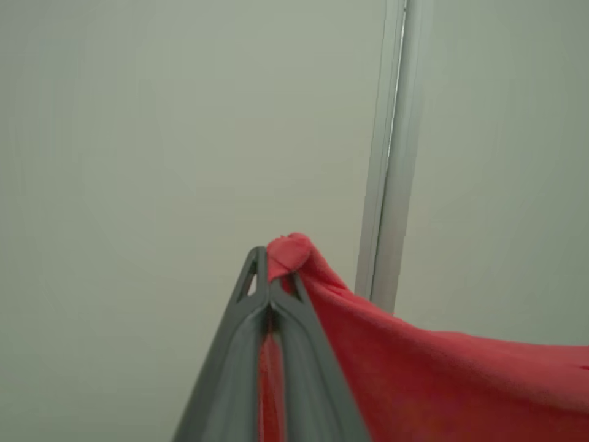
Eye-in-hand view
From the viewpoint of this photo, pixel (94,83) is 0.395 m away.
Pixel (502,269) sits 0.530 m from the camera.
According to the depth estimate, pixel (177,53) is 0.408 m from the camera.
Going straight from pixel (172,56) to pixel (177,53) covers 0.008 m.
